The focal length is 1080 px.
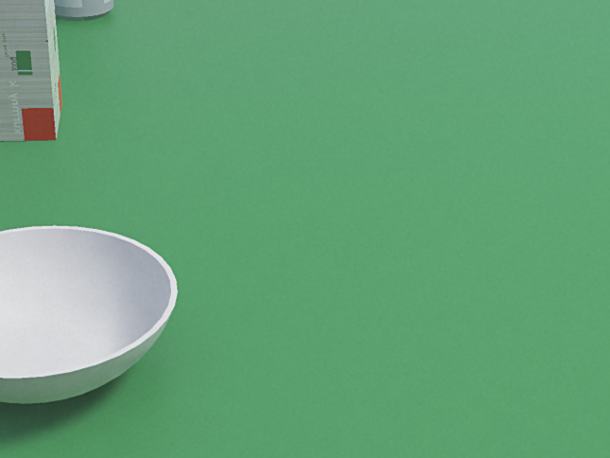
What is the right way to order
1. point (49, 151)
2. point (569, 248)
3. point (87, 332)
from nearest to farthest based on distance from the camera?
point (87, 332), point (569, 248), point (49, 151)

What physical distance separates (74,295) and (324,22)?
1.766 feet

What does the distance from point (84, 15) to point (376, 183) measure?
41.1cm

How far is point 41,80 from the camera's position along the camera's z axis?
759 millimetres

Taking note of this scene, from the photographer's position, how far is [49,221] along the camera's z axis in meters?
0.676

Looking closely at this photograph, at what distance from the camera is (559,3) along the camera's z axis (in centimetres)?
112.7

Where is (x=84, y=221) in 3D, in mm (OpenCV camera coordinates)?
(-139, -4, 678)

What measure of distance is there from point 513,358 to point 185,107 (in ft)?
1.255

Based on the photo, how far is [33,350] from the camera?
0.549 m

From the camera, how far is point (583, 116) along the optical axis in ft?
2.820

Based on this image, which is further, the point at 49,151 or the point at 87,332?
the point at 49,151

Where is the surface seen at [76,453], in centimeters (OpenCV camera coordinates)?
(-10.4, 10.2, 48.8)

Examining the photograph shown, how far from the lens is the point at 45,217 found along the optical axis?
26.83 inches

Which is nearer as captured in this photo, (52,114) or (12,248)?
(12,248)

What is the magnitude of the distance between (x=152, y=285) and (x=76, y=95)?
1.130 ft

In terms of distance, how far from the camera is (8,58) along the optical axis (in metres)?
0.748

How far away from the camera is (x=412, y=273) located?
0.638 metres
